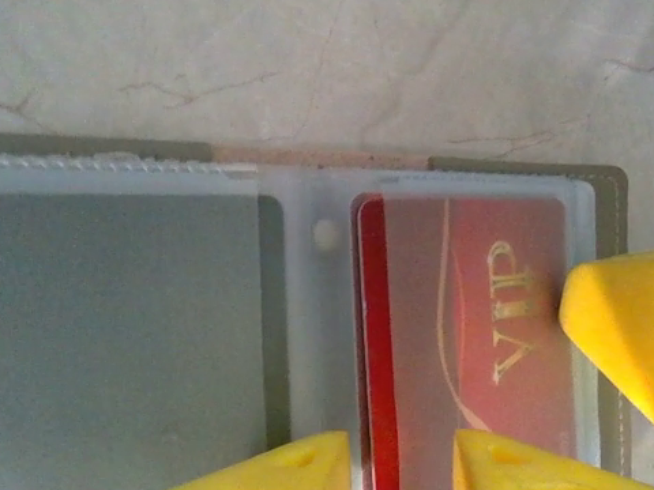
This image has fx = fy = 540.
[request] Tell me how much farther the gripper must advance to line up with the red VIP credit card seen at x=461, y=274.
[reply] Approximately 30 millimetres
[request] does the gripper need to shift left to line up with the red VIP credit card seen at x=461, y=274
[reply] No
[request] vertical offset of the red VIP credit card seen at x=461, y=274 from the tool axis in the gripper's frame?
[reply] 20 millimetres up
